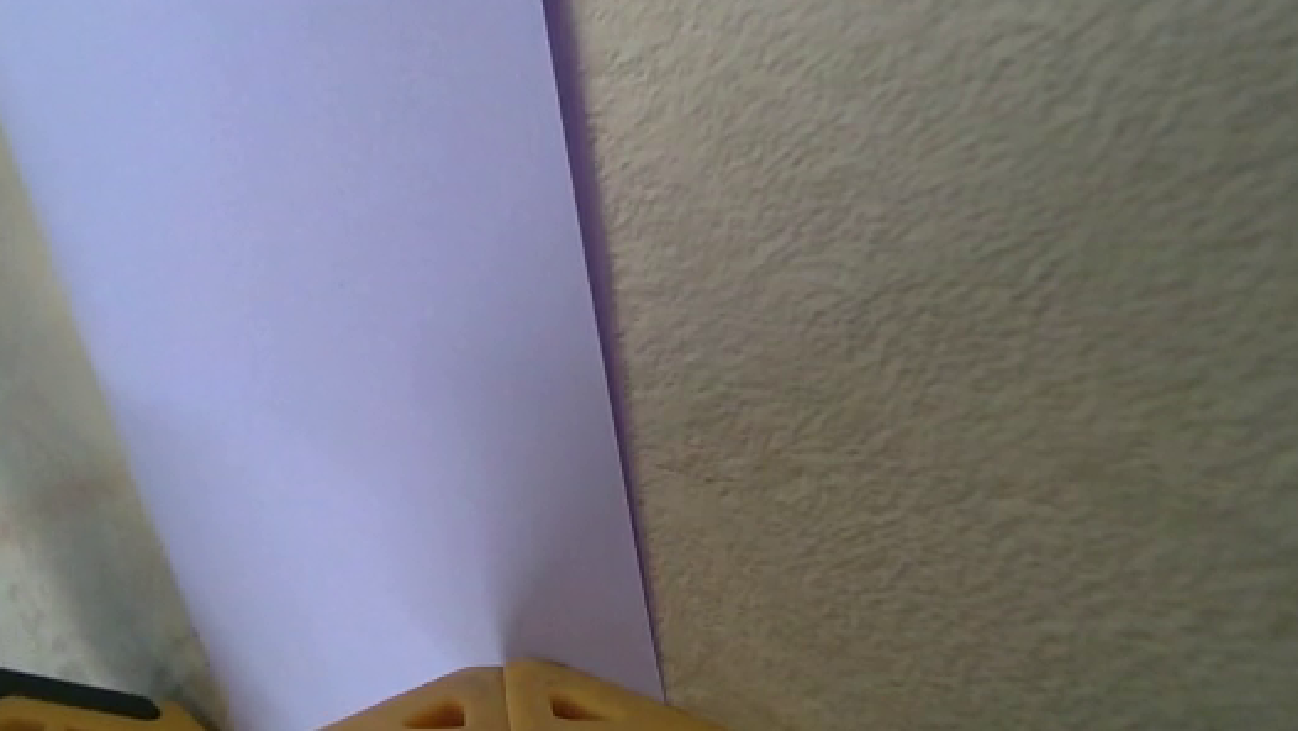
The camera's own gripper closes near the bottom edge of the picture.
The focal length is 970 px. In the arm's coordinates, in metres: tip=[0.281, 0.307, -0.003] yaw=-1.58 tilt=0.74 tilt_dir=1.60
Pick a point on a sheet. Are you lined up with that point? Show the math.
Sheet: at (304, 263)
Going straight down, the gripper lands at: (528, 704)
Offset right in the image ≈ -0.027 m
Offset up in the image ≈ 0.039 m
Image right, in the arm's axes = (cos(yaw), sin(yaw)) = (cos(-1.58), sin(-1.58)) = (-0.009, -1.000)
Image up, in the arm's axes = (-sin(yaw), cos(yaw)) = (1.000, -0.009)
Move = offset right · image right + offset up · image up = -0.027 · (-0.009, -1.000) + 0.039 · (1.000, -0.009) = (0.039, 0.027) m
Goal = tip + move = (0.281, 0.307) + (0.039, 0.027) = (0.320, 0.334) m
Length of the move = √(0.039² + 0.027²) = 0.047 m
Lined up (within 0.02 m)? 0.047 ≥ 0.02, so no
